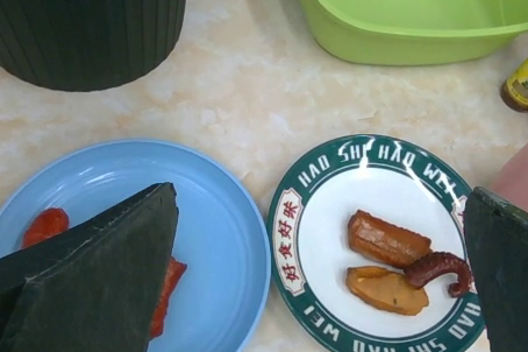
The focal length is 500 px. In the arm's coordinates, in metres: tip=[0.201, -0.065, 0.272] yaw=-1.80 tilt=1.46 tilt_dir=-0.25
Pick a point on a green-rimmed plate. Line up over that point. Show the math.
Green-rimmed plate: at (291, 240)
Where the gripper would land: (241, 349)
Offset right in the image ≈ 0.034 m
Offset up in the image ≈ 0.086 m
Image right, in the arm's axes = (cos(yaw), sin(yaw)) = (cos(-1.80), sin(-1.80)) = (-0.227, -0.974)
Image up, in the arm's axes = (-sin(yaw), cos(yaw)) = (0.974, -0.227)
Move = offset right × image right + offset up × image up = 0.034 × (-0.227, -0.974) + 0.086 × (0.974, -0.227) = (0.076, -0.053) m
Goal = tip + move = (0.201, -0.065) + (0.076, -0.053) = (0.277, -0.118) m
Length of the move = √(0.076² + (-0.053)²) = 0.093 m
Already lined up (within 0.02 m)? 0.093 ≥ 0.02, so no
